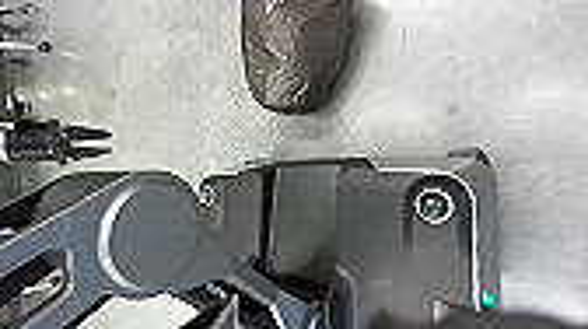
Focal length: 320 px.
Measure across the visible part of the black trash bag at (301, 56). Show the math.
Real span ~ 24.0 cm
Opposite edges: (246, 56), (344, 56)
Span in pixels = 344 - 246 = 98 px
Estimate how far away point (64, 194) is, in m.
0.30
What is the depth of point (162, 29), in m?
1.33
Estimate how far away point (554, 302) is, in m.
0.63
